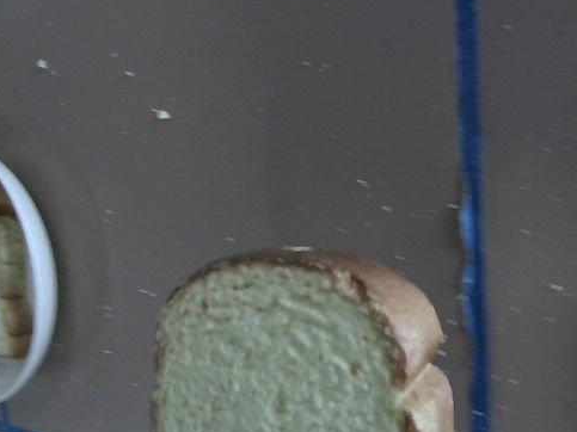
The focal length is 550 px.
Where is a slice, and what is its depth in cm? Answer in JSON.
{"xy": [302, 401], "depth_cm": 13.3}
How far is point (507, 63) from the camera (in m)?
0.240
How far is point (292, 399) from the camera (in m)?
0.134
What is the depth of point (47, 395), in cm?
42.3
